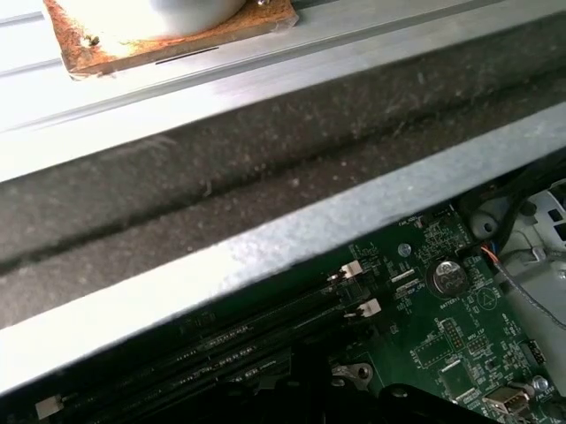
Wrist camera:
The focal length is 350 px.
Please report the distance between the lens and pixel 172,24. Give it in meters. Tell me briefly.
Pixel 172,24 sits 0.221 meters from the camera.

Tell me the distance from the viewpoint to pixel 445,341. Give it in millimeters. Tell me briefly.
Pixel 445,341 is at a depth of 187 millimeters.

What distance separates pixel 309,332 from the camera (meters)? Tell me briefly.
The camera sees pixel 309,332 at a depth of 0.176 meters.

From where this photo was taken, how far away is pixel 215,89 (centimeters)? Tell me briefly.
The camera sees pixel 215,89 at a depth of 23.1 centimeters.

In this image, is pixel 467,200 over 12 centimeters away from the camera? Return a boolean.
True

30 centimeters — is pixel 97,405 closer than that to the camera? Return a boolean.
True

